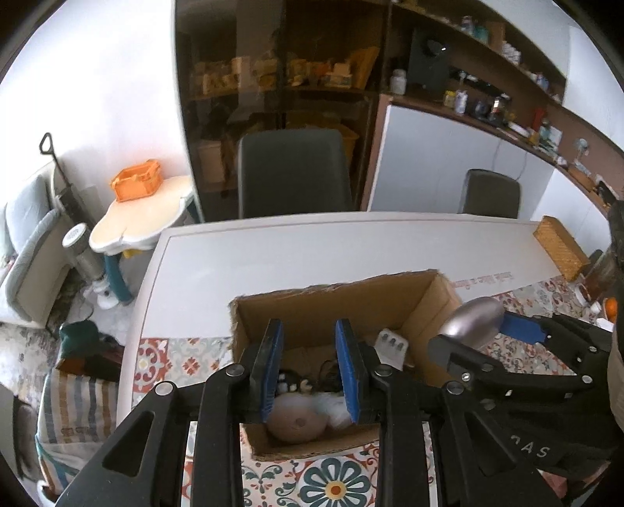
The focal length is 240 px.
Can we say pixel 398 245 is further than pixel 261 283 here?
Yes

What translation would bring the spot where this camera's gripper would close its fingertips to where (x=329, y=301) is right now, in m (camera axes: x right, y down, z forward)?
(0.021, 0.003, 0.117)

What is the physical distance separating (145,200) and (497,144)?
6.300 feet

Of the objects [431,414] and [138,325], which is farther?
[138,325]

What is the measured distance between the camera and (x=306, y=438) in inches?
8.47

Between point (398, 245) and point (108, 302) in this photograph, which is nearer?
point (398, 245)

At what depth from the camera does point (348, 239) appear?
1.688 feet

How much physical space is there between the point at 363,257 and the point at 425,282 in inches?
8.75

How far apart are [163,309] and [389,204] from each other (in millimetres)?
1055

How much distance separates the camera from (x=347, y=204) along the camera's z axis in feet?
2.842

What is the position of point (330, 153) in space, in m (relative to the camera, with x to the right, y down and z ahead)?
(0.073, -0.389, 0.766)

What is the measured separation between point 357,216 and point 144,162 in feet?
4.384

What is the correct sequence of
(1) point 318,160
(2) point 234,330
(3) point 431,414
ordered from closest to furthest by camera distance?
(3) point 431,414 < (2) point 234,330 < (1) point 318,160

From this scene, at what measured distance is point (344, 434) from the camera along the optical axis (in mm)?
240

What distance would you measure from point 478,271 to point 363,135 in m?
0.845

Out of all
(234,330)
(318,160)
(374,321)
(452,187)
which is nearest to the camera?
(234,330)

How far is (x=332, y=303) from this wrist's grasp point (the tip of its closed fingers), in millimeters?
122

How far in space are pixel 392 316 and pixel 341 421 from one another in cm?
15.3

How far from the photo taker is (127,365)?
0.939 feet

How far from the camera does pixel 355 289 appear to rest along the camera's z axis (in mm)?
241

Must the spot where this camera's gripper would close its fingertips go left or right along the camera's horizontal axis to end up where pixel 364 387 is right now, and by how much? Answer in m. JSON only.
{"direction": "right", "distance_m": 0.019}

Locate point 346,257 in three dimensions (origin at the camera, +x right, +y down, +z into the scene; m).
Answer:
(0.074, -0.015, 0.477)

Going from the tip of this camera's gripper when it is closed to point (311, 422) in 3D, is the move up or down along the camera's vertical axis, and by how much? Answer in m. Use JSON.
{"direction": "down", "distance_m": 0.133}

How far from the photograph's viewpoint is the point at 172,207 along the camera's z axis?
1005mm

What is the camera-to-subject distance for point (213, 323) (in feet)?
1.188

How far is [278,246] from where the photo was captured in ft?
1.609

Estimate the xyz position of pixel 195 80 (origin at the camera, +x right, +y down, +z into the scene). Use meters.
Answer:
(-0.474, -0.766, 0.688)
